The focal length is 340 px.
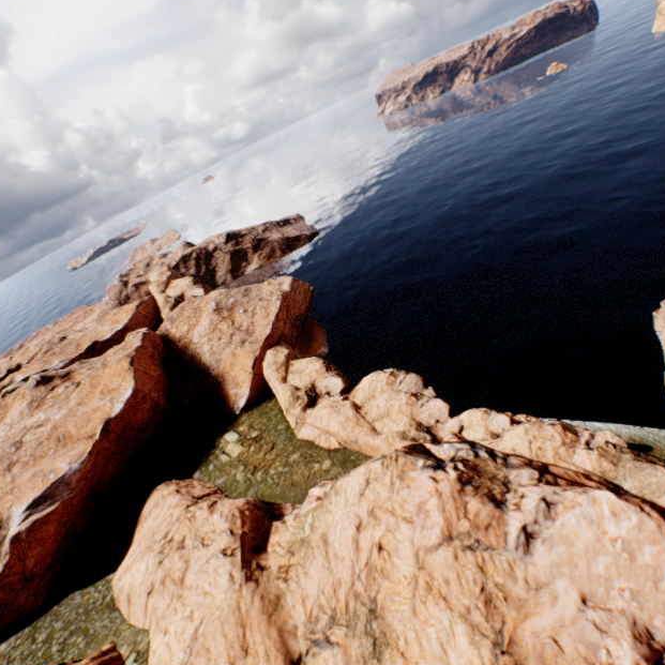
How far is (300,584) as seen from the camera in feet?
67.8

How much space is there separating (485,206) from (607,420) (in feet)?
154

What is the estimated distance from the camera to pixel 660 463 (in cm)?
2179

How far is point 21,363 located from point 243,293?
1865 inches

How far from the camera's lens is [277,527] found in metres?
24.5

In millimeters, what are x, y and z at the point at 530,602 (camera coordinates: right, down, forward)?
(9161, 12478, 15889)

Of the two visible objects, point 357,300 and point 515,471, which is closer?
point 515,471

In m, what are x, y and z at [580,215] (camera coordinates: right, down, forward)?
(35.73, -16.83, 49.07)

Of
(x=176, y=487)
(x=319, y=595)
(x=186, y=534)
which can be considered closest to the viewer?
(x=319, y=595)

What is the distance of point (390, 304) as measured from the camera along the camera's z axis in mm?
50880

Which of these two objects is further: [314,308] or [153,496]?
[314,308]

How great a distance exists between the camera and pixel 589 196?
170 feet

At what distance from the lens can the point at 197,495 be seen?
98.4 feet

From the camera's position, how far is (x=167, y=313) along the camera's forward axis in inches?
2682

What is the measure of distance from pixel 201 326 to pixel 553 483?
5188 centimetres

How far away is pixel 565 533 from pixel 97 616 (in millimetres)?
31035

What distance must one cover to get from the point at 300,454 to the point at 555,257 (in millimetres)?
40280

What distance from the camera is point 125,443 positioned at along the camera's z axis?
126 feet

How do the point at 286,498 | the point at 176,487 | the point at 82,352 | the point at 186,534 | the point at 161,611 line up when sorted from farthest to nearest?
1. the point at 82,352
2. the point at 176,487
3. the point at 286,498
4. the point at 186,534
5. the point at 161,611

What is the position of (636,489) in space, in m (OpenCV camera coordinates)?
(18.35, 9.49, 20.66)

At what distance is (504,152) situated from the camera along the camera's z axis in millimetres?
78547

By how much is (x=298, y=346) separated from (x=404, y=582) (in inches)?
1459

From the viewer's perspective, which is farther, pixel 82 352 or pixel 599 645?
pixel 82 352
